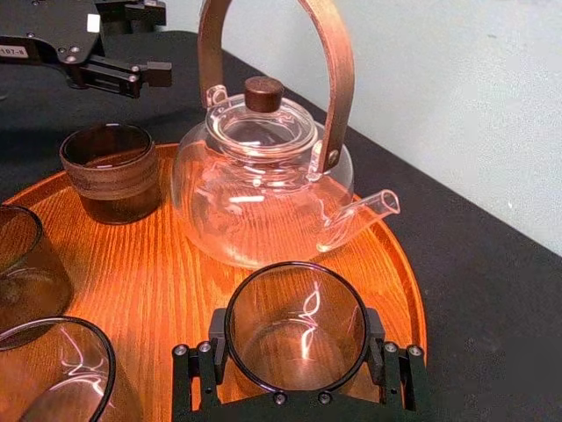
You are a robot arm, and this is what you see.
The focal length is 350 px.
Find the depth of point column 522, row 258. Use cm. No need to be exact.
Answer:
Point column 522, row 258 sits about 31 cm away.
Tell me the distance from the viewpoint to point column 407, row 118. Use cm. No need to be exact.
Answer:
Close to 40 cm.
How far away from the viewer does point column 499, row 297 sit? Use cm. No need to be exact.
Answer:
Its depth is about 27 cm.
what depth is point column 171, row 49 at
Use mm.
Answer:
Approximately 646 mm.
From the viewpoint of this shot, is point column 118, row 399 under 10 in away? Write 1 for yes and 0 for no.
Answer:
1
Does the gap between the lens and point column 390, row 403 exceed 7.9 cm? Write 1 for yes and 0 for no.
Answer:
1
